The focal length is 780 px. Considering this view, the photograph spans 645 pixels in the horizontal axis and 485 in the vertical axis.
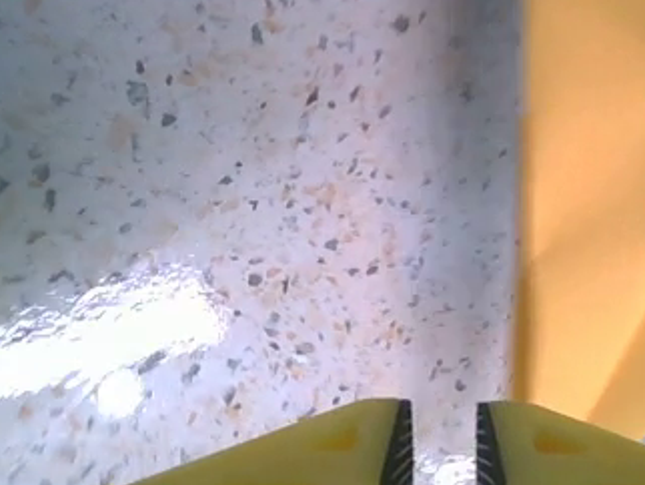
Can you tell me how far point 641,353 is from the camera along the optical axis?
145 millimetres

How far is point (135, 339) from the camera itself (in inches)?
4.89

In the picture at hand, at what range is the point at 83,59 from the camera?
10.5 centimetres

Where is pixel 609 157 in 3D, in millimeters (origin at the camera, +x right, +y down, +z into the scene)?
(49, -14, 126)

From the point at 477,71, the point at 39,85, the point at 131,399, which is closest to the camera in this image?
the point at 39,85

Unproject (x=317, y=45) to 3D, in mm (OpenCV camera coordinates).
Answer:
(-1, -33, 128)

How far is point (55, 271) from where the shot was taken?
0.113 metres

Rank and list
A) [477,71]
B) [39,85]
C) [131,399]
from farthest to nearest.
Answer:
1. [477,71]
2. [131,399]
3. [39,85]

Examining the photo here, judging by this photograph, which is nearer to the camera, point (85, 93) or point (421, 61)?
point (85, 93)

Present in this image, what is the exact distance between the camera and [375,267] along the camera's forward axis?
0.153 metres

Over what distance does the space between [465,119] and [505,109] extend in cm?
1.3

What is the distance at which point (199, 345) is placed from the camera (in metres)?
0.132

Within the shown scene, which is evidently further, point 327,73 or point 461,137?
point 461,137

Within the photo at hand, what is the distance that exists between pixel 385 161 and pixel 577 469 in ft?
0.275

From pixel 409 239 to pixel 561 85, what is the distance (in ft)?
0.157

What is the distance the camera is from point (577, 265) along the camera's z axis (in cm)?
13.5

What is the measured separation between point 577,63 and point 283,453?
78 millimetres

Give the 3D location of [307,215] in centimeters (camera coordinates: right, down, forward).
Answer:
(-0.2, -0.5, 13.8)

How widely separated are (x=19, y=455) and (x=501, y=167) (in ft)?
0.346

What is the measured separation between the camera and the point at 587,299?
13.8cm

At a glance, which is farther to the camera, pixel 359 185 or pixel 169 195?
pixel 359 185

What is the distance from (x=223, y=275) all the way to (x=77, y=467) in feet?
0.113

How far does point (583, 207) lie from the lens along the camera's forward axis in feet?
0.427
